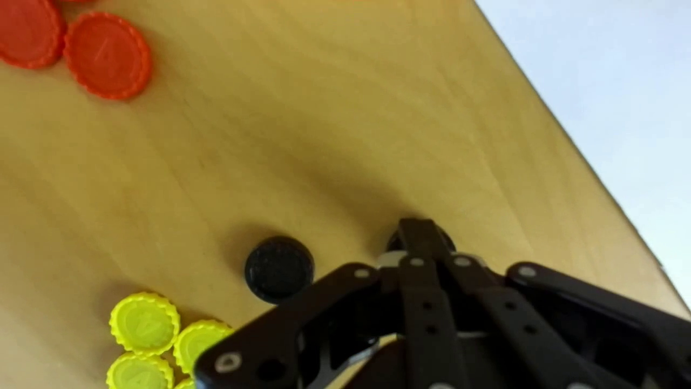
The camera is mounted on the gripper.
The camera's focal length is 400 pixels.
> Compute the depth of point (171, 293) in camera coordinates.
187 mm
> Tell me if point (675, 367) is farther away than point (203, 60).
nope
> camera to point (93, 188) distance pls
174 mm
